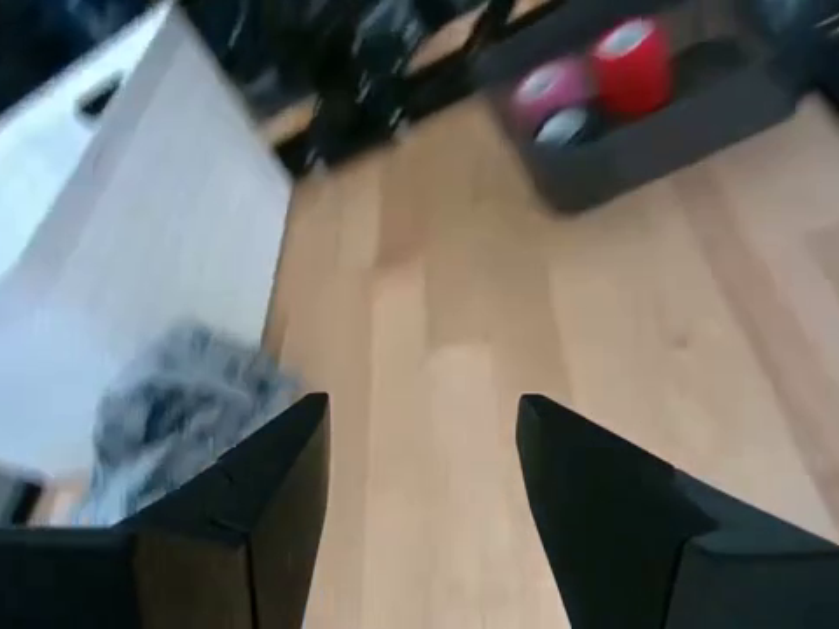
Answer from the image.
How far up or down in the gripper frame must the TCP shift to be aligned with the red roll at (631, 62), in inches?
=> Go 3.7 in up.
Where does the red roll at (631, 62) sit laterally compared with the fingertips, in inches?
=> 7.2 in to the right, more or less.
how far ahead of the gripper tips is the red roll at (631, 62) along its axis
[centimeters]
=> Around 35.7 cm forward.
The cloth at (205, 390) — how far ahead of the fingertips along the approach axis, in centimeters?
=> Something like 23.9 cm.
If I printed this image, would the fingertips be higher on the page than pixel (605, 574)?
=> Yes.
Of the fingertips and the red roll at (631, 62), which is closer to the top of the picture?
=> The red roll at (631, 62) is nearer the top of the picture than the fingertips.
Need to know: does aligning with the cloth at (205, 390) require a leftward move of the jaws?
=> yes
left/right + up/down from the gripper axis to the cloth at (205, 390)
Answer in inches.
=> Move the gripper 4.6 in to the left and 4.5 in down.
